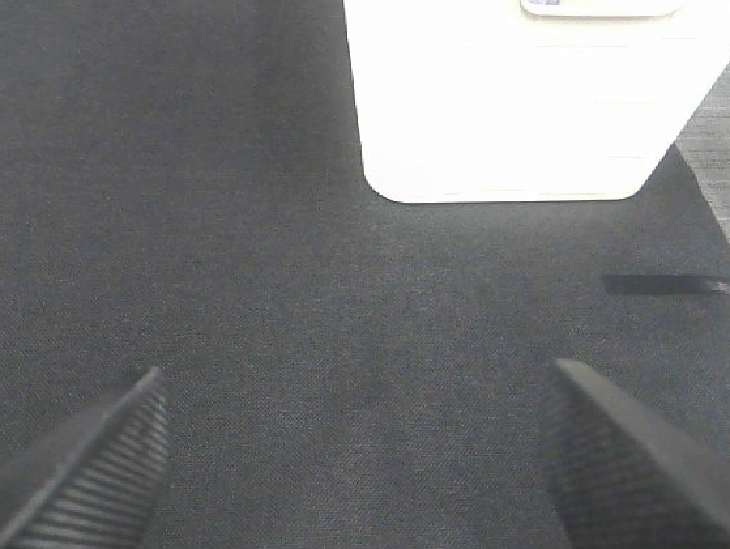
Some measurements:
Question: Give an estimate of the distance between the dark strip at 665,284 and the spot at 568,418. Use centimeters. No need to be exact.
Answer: It's about 37cm.

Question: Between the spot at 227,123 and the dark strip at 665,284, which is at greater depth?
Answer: The spot at 227,123, it's more distant.

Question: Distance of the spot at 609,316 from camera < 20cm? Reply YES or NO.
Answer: NO

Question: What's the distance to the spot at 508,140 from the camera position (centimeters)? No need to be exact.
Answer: Around 42cm.

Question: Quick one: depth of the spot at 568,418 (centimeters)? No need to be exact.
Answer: Approximately 11cm.

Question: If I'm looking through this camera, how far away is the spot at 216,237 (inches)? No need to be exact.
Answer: Around 17in.

